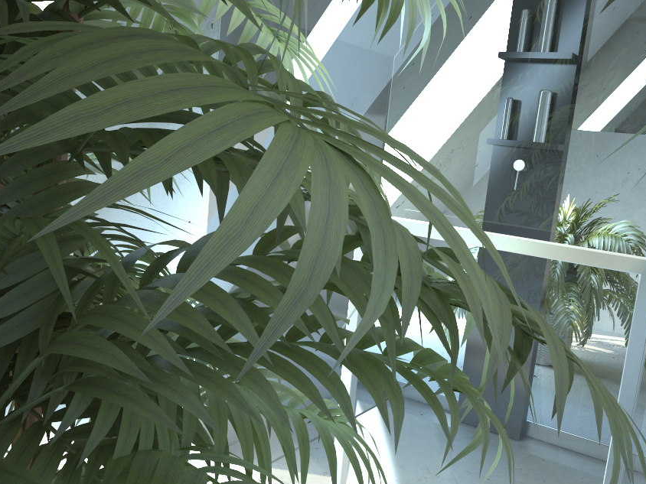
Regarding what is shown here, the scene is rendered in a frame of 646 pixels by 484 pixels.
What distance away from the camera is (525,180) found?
1451 millimetres

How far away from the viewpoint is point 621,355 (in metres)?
1.36

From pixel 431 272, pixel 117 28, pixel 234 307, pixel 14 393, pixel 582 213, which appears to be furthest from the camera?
pixel 582 213

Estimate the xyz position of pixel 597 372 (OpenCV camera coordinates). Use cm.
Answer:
(57, 27, 139)

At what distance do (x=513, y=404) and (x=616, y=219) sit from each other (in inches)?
18.1

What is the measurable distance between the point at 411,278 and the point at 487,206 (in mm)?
1173

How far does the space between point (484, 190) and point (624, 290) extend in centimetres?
36

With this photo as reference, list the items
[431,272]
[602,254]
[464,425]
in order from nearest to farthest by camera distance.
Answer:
1. [431,272]
2. [602,254]
3. [464,425]

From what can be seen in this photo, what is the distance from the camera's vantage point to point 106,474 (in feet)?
1.36

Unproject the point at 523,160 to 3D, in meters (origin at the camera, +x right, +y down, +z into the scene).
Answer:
(0.43, -0.17, 1.45)

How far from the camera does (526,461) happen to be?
4.89ft

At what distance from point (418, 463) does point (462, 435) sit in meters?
0.15

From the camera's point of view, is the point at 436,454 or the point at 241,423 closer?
the point at 241,423

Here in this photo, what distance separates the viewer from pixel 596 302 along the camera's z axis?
1.38 m

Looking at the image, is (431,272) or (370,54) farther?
(370,54)

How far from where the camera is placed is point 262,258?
1.40 ft

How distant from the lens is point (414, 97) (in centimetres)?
158

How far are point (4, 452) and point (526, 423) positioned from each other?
1270 mm

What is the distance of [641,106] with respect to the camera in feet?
4.31

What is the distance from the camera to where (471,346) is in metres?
1.55

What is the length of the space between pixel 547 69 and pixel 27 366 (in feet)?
4.10

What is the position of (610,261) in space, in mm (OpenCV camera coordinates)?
(528, 37, 1245)
